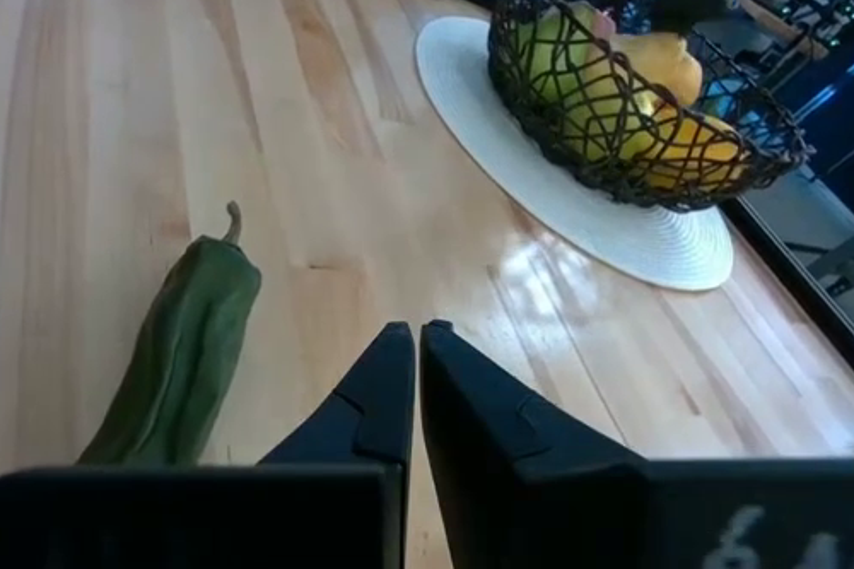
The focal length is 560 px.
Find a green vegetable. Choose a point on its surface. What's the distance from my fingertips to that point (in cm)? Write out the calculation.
Where the fingertips would meet: at (426, 356), depth ≈ 10.9 cm
Green vegetable: at (163, 412), depth ≈ 16.8 cm
Ahead = object depth − fingertip depth = 16.8 − 10.9 = 5.9 cm
Right of the fingertips ≈ -7.4 cm
Down from the fingertips ≈ 2.7 cm
Total distance = √(ahead² + right² + down²) = √(5.9² + (-7.4)² + 2.7²) = 9.8 cm
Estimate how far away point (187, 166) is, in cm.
27.5
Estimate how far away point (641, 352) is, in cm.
35.1
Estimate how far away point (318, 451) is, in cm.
6.0
